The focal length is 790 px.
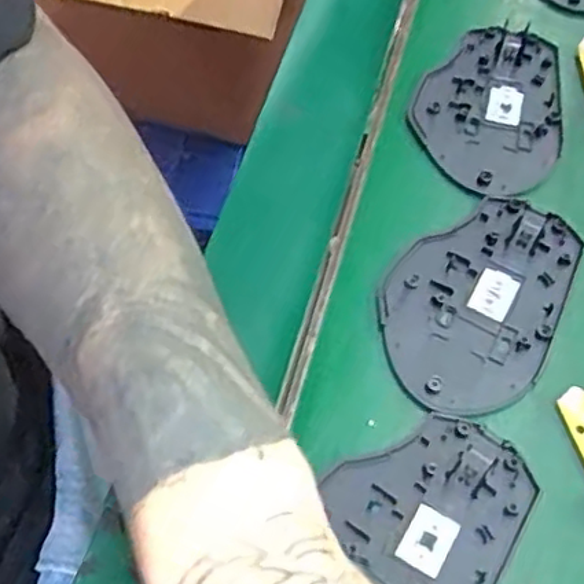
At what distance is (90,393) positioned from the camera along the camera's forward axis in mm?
241

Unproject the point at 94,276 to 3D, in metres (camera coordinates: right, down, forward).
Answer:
(-0.063, -0.005, 0.256)

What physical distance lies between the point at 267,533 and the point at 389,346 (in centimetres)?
12.4

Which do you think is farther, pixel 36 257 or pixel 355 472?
pixel 355 472

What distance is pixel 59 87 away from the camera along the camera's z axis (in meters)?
0.28

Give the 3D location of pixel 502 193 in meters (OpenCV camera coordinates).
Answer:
(0.098, -0.046, 0.363)

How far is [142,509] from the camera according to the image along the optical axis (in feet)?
0.71

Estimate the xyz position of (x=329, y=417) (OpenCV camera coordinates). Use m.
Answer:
(0.015, 0.049, 0.312)

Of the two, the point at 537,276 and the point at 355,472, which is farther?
the point at 537,276

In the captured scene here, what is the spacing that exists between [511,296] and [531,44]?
0.517ft

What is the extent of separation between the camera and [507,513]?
0.29 meters

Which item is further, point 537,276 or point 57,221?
point 537,276

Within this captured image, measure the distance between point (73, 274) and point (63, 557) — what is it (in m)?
0.18

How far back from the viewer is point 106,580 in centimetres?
27.2

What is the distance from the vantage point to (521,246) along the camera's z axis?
34.9cm

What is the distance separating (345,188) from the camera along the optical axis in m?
0.39

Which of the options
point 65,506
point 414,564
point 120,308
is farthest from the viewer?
point 65,506

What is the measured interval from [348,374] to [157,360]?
107 millimetres

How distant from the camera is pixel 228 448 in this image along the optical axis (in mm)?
226

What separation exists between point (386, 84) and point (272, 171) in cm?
7.4

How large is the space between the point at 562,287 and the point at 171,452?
0.650 ft

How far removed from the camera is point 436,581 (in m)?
0.28

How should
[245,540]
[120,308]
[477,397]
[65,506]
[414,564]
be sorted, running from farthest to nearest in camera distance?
[65,506]
[477,397]
[414,564]
[120,308]
[245,540]
